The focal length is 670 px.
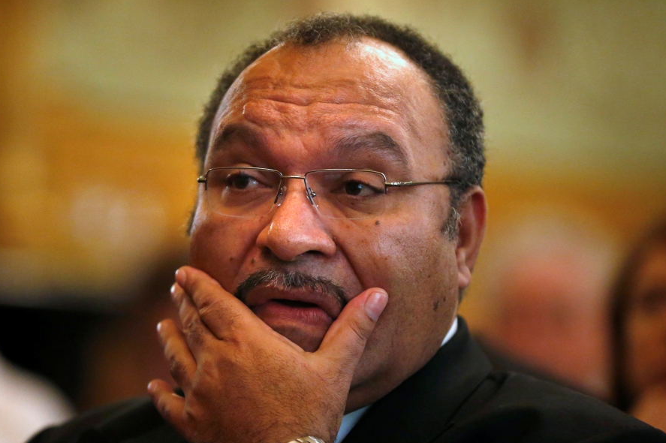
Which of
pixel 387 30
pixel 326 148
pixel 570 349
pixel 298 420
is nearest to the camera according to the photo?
pixel 298 420

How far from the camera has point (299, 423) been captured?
1485mm

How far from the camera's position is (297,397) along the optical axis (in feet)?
4.97

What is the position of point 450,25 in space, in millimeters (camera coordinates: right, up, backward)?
(1041, 1727, -5938)

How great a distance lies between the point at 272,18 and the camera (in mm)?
6263

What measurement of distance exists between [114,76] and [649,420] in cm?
530

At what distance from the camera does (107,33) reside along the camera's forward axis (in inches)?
250

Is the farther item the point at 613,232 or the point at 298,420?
the point at 613,232

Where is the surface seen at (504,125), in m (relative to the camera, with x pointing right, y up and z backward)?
(1.48, 0.83, -5.81)

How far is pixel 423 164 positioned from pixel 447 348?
21.8 inches

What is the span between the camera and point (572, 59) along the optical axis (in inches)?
224

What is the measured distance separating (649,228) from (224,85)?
155 inches

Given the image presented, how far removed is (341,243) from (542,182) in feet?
14.1

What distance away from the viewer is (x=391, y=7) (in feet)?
19.8

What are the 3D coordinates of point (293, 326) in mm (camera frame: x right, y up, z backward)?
(-100, -270, -1712)

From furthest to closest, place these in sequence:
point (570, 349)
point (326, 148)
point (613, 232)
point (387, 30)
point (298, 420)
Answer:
point (613, 232) > point (570, 349) > point (387, 30) > point (326, 148) > point (298, 420)

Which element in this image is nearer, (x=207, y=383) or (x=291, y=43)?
(x=207, y=383)

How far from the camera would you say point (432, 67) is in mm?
2169

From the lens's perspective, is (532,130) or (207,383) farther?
(532,130)

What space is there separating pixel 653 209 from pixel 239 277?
15.1ft

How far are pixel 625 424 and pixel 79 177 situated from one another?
18.2 feet

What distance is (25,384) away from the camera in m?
4.82

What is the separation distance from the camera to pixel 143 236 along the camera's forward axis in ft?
19.9
